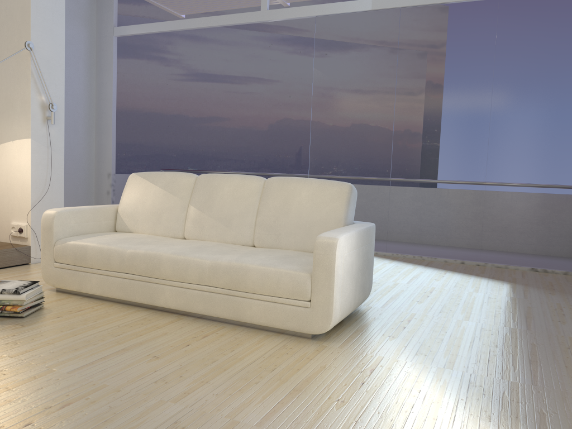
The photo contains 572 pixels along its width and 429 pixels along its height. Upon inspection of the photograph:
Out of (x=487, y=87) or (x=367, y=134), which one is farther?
(x=367, y=134)

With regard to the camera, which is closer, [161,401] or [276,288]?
[161,401]

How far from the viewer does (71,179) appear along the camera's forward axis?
275 inches

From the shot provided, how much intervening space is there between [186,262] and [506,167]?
12.0 feet

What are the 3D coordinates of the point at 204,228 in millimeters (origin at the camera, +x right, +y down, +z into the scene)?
(-581, 101, 3515)

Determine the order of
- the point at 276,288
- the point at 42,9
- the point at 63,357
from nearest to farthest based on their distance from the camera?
the point at 63,357 → the point at 276,288 → the point at 42,9

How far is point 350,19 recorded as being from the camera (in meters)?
5.66

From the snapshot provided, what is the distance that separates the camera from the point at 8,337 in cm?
249

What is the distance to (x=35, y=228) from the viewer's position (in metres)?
4.33

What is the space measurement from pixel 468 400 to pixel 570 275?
11.6 ft

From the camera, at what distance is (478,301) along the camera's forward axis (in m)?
3.65

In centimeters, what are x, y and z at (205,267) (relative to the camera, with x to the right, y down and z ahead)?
(-47, 31, 288)

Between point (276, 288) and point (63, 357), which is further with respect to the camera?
point (276, 288)

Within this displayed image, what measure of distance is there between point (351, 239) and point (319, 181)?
66 cm

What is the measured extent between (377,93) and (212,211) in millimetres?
2913

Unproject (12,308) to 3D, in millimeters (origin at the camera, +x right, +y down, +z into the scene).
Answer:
(-1535, 527, 2775)

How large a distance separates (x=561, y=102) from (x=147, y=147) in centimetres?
806

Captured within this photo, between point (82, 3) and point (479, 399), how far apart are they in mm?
7173

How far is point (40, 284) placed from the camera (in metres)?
3.63

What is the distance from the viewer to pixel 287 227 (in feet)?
10.7

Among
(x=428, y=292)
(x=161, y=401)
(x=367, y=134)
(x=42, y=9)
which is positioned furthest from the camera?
(x=367, y=134)

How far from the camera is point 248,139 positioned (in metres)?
11.1

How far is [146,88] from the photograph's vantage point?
10.5 metres
